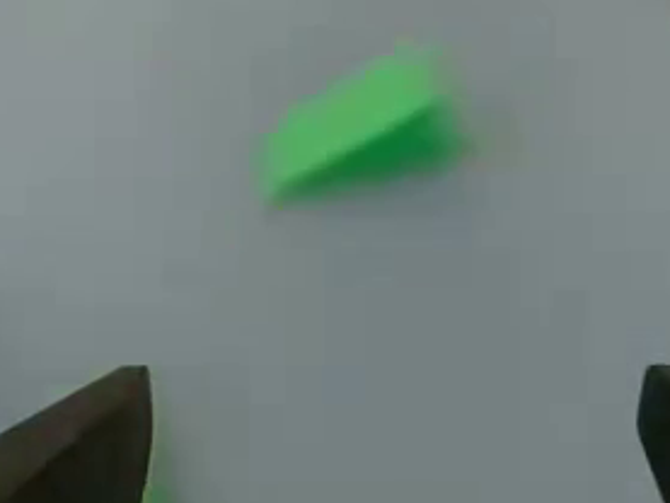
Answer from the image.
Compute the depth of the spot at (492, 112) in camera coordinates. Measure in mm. 254
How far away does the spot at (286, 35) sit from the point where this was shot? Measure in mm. 293
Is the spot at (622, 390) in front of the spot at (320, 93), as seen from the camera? Yes
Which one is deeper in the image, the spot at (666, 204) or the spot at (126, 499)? spot at (666, 204)
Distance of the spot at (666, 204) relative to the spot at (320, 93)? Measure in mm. 118
